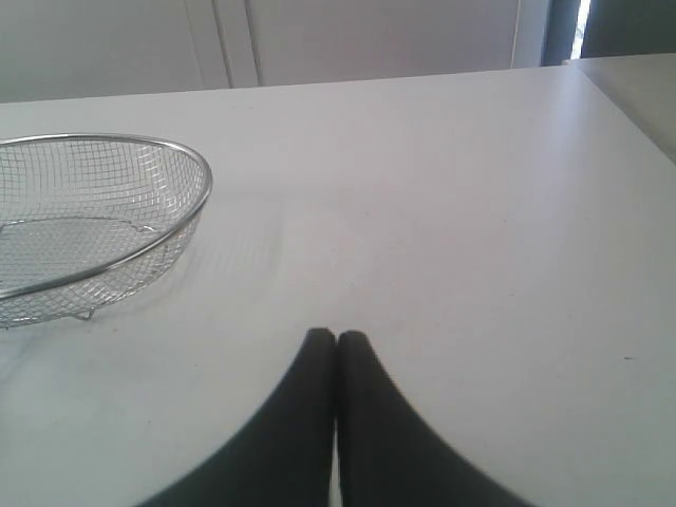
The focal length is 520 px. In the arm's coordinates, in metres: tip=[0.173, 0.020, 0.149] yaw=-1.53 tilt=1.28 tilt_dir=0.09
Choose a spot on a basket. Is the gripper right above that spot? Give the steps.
Basket: pixel (96, 226)
Going straight down, the gripper lands: below the picture
Offset right in the picture ≈ -0.228 m
Offset up in the picture ≈ 0.287 m
Picture right, in the arm's axes = (cos(yaw), sin(yaw)) = (cos(-1.53), sin(-1.53)) = (0.041, -0.999)
Picture up, in the arm's axes = (-sin(yaw), cos(yaw)) = (0.999, 0.041)
Move = offset right × picture right + offset up × picture up = -0.228 × (0.041, -0.999) + 0.287 × (0.999, 0.041) = (0.277, 0.240) m
Target = tip + move = (0.173, 0.020) + (0.277, 0.240) = (0.450, 0.260) m
Distance to move = √(0.277² + 0.240²) = 0.367 m
Lined up (within 0.02 m)? 0.367 ≥ 0.02, so no
